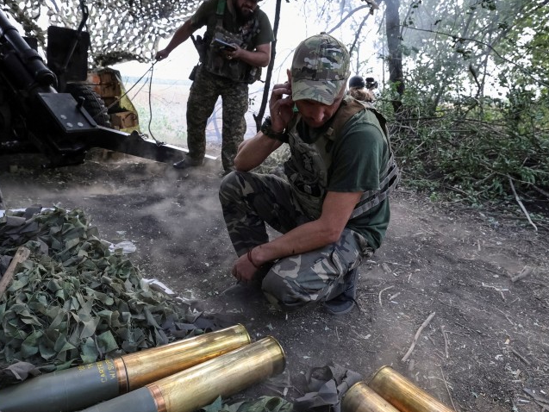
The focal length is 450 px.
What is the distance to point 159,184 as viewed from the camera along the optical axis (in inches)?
205

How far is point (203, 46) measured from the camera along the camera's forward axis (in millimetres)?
4981

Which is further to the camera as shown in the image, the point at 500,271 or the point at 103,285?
the point at 500,271

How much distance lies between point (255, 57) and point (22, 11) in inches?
151

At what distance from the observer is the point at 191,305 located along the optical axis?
2739 mm

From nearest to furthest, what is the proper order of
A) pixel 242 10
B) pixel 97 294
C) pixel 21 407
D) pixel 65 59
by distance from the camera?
pixel 21 407 → pixel 97 294 → pixel 242 10 → pixel 65 59

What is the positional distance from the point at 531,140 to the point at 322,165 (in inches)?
166

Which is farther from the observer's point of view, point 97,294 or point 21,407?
point 97,294

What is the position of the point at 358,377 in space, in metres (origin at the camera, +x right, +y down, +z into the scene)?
(0.41, 0.85, 2.23)

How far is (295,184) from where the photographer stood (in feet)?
9.24

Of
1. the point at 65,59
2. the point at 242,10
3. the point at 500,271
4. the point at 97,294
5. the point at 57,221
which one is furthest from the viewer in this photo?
the point at 65,59

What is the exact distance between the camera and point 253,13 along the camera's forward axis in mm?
4756

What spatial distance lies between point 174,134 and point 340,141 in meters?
10.3

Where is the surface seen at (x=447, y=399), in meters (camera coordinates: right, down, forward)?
(0.86, 0.97, 2.28)

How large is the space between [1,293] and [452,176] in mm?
5312

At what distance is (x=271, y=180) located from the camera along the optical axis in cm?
306

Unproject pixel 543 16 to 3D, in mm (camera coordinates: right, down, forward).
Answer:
(3990, -2817, 6893)

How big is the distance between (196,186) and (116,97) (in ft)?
10.4

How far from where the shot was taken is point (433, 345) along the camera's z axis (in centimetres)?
269

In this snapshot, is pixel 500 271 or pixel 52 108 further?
pixel 52 108

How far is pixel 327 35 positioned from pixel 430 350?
1.86m

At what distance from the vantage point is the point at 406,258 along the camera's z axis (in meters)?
3.81

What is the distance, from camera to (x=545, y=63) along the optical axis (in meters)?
6.39
